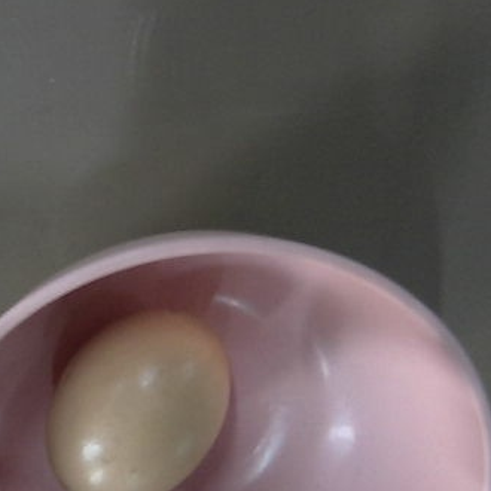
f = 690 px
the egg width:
2.2in
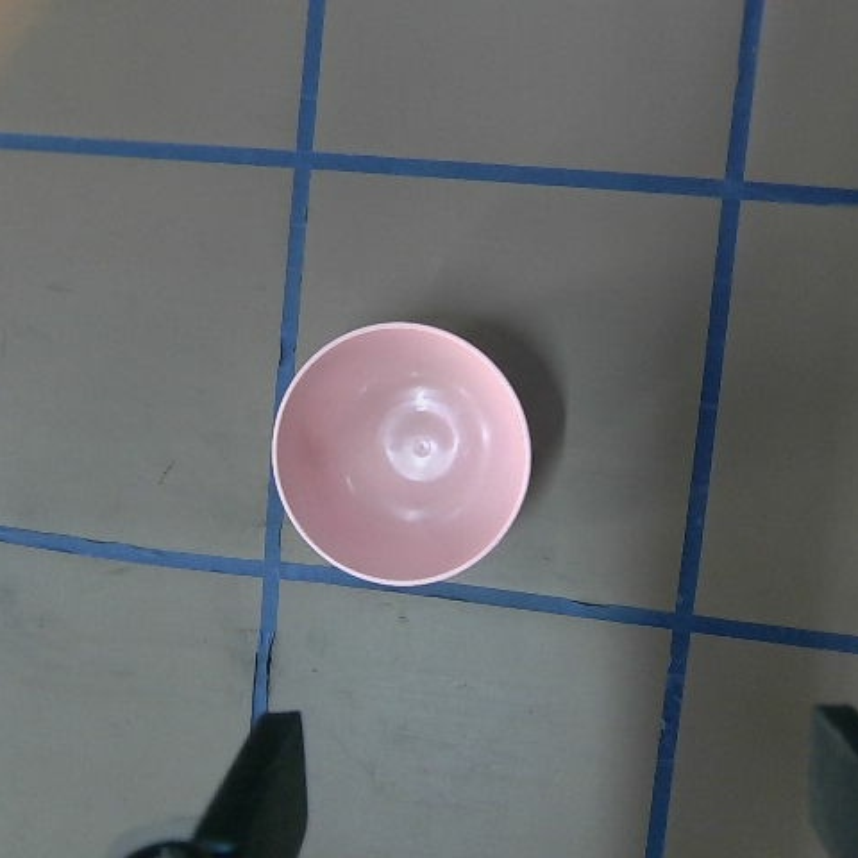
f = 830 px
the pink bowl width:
5.2in
